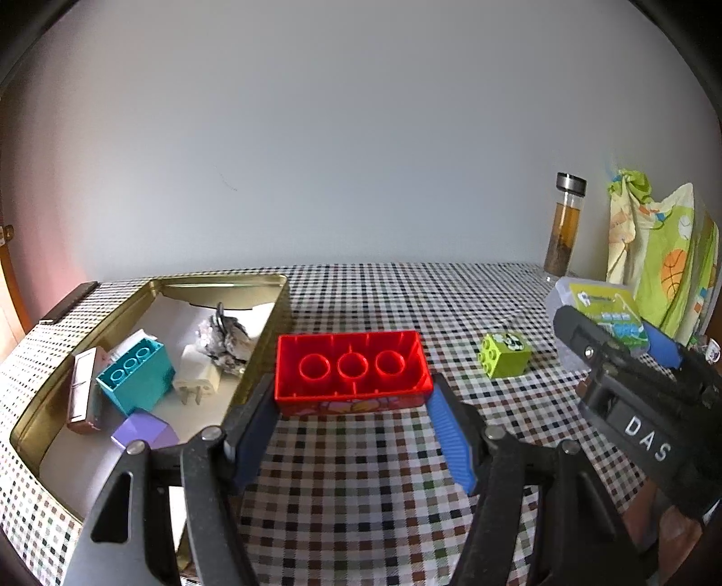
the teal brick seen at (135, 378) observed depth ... 6 inches
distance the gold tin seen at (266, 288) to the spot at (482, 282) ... 13 inches
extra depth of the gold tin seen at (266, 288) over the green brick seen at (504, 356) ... 3 inches
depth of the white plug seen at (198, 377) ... 7 inches
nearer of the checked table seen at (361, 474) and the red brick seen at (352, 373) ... the red brick
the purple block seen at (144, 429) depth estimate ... 5 inches
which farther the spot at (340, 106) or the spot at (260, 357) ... the spot at (340, 106)
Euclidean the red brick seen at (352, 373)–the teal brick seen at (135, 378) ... 7 inches
